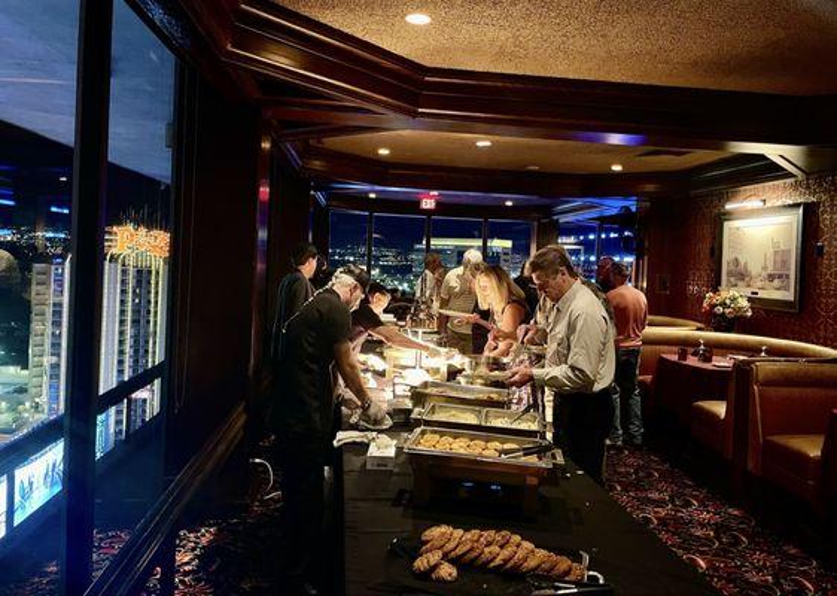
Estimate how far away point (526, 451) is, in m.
2.158
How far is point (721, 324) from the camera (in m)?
7.520
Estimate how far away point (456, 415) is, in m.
2.840
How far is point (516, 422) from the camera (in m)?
2.745
